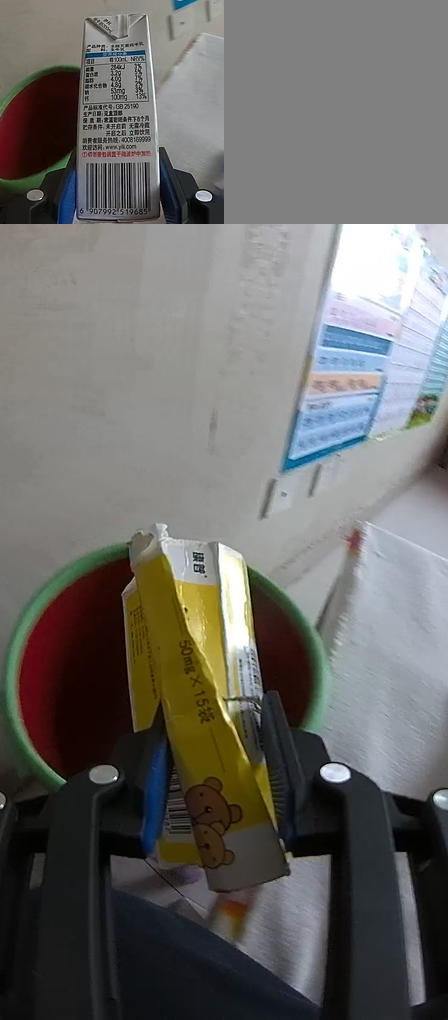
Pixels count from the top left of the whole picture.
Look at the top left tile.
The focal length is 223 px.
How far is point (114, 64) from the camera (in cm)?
11.4
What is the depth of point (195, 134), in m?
0.276
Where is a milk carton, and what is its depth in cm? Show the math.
Pixel: (117, 115)
Opposite edges: (78, 119), (156, 117)
Apparent size = sqrt((156 - 78)**2 + (119 - 117)**2) = 78 px
True size ~ 3.7 cm
Distance from the camera = focal length * true size / apparent size = 223 * 3.7 / 78 = 10.6 cm
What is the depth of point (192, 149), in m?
0.264
